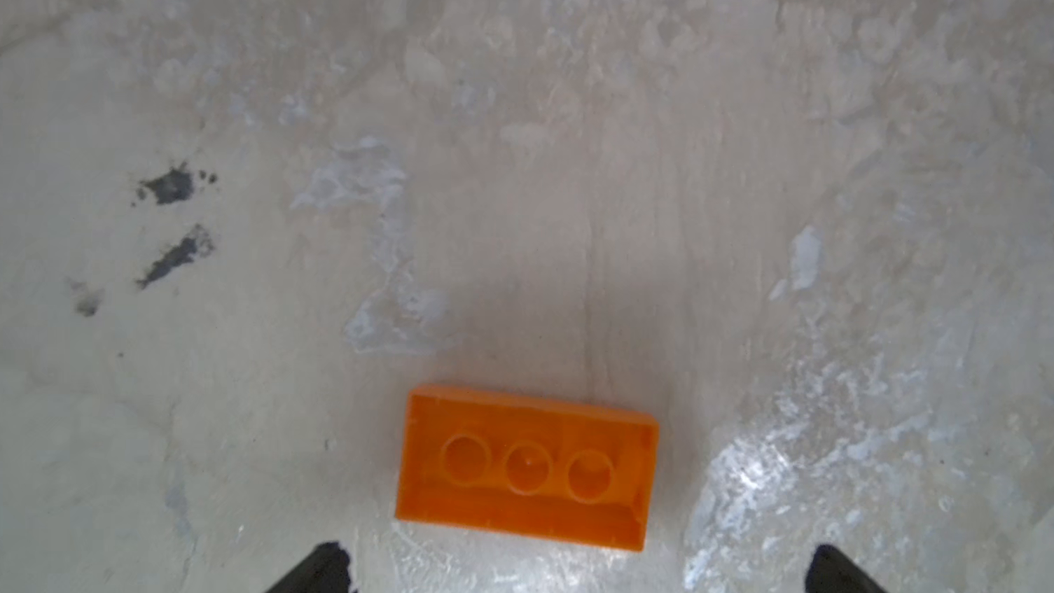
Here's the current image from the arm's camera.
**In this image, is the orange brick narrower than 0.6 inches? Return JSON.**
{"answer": false}

